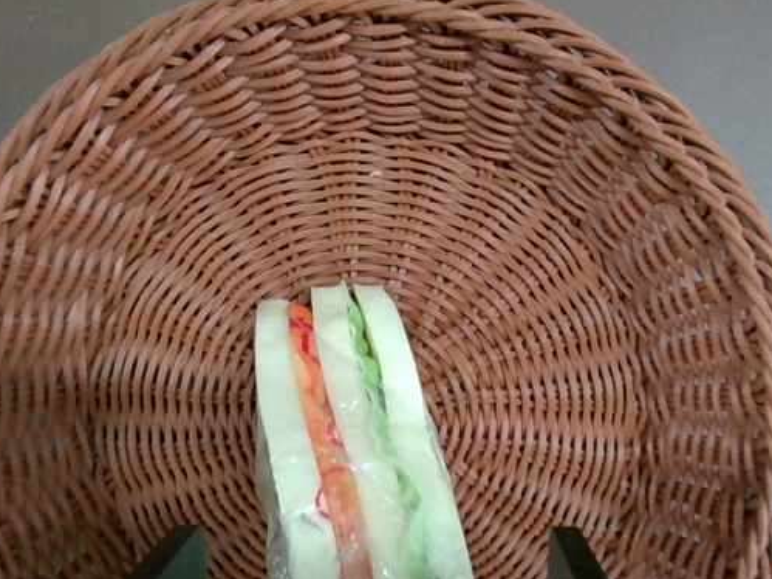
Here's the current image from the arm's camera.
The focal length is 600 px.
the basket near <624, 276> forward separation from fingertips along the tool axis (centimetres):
8
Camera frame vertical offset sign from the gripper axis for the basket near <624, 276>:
up
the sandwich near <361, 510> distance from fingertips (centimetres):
1
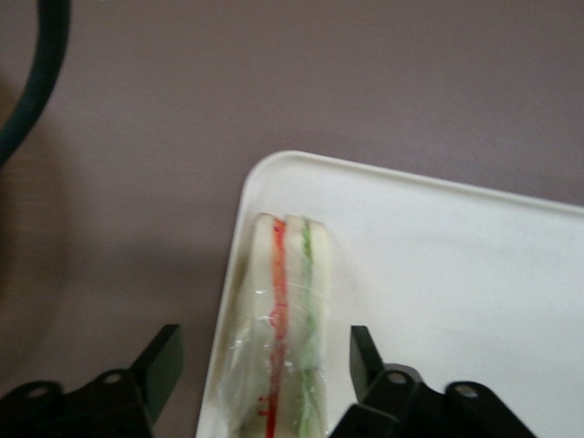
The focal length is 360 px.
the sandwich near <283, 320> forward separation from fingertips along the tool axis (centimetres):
3
